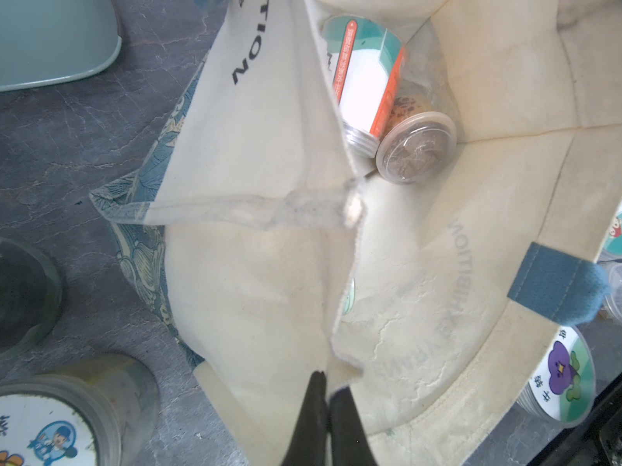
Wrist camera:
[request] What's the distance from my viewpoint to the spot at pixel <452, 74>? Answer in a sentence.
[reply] In camera coordinates, the spot at pixel <452, 74> has a depth of 217 millimetres.
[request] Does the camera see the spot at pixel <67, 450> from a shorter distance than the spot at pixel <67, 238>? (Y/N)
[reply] Y
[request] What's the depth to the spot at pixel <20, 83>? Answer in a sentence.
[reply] The picture puts the spot at pixel <20, 83> at a depth of 220 millimetres.
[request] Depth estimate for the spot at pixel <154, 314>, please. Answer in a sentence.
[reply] The camera is separated from the spot at pixel <154, 314> by 224 millimetres.
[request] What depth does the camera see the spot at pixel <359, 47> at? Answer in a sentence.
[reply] From the lens, the spot at pixel <359, 47> is about 206 millimetres away.
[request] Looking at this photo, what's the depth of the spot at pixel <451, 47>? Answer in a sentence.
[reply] In camera coordinates, the spot at pixel <451, 47> has a depth of 211 millimetres.
